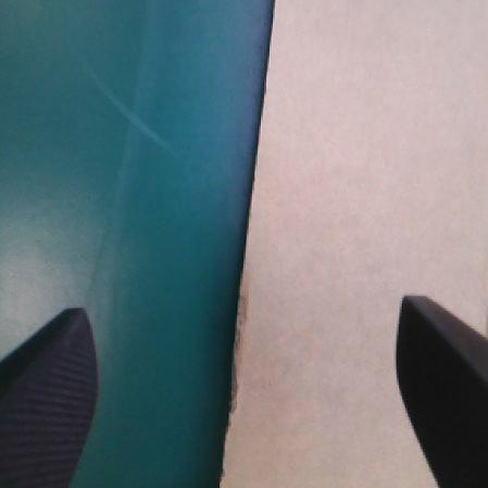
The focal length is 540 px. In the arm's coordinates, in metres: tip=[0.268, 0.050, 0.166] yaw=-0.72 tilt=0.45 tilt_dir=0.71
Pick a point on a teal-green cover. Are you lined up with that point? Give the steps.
Teal-green cover: at (26, 130)
Where the gripper would land: (228, 299)
Error right in the picture ≈ -0.079 m
Error up in the picture ≈ 0.070 m
Picture right, in the arm's axes = (cos(yaw), sin(yaw)) = (cos(-0.72), sin(-0.72)) = (0.752, -0.659)
Picture up, in the arm's axes = (-sin(yaw), cos(yaw)) = (0.659, 0.752)
Move = error right × picture right + error up × picture up = -0.079 × (0.752, -0.659) + 0.070 × (0.659, 0.752) = (-0.013, 0.105) m
New position = tip + move = (0.268, 0.050) + (-0.013, 0.105) = (0.255, 0.155) m
Distance to move = √((-0.013)² + 0.105²) = 0.106 m
Lined up (within 0.02 m)? 0.106 ≥ 0.02, so no
